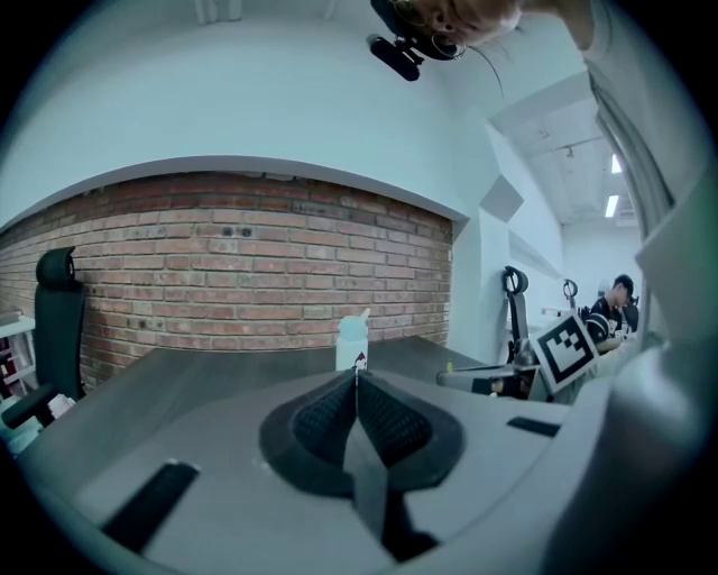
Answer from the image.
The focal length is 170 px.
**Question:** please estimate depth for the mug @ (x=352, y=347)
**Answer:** 40.5 cm

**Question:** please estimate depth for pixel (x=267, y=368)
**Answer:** 45.1 cm

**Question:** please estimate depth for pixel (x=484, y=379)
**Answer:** 15.4 cm

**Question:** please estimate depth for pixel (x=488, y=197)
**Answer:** 71.5 cm

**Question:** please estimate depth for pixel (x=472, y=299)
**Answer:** 81.9 cm

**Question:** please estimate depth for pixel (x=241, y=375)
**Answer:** 38.9 cm

